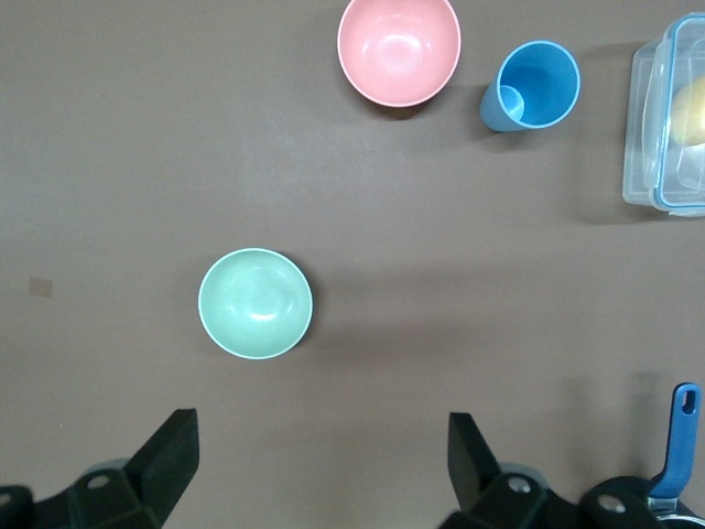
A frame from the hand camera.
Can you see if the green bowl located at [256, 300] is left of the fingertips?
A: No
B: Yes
B
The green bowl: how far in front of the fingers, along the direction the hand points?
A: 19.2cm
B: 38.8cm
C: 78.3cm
B
